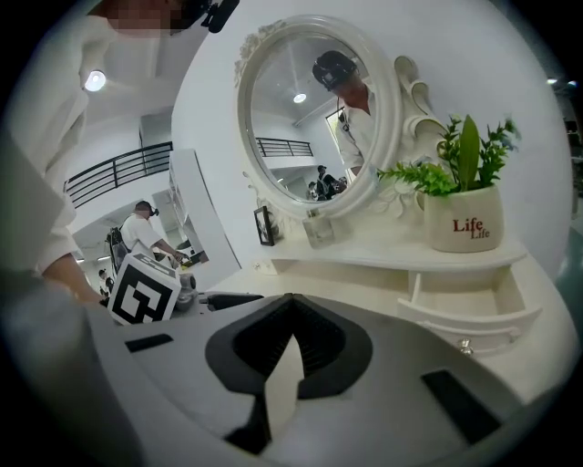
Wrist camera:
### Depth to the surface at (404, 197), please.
Estimated at 226 millimeters.

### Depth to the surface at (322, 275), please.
Estimated at 370 millimeters.

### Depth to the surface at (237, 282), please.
Estimated at 532 millimeters.

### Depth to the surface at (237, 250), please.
Estimated at 1222 millimeters.

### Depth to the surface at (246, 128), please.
Estimated at 464 millimeters.

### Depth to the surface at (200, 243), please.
Estimated at 1158 millimeters.

